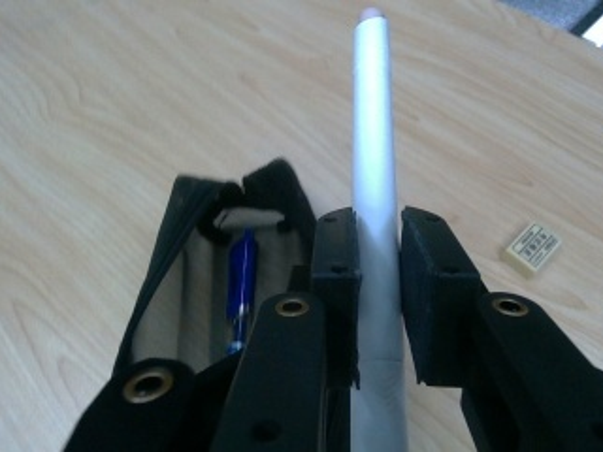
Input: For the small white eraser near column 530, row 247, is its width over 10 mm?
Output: yes
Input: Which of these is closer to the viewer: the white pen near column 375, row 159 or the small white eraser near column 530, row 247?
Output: the white pen
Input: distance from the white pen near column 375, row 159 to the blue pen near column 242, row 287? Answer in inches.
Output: ~5.9 in
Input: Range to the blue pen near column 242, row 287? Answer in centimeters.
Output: ~24.5 cm
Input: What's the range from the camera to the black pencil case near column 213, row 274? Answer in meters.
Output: ~0.253 m
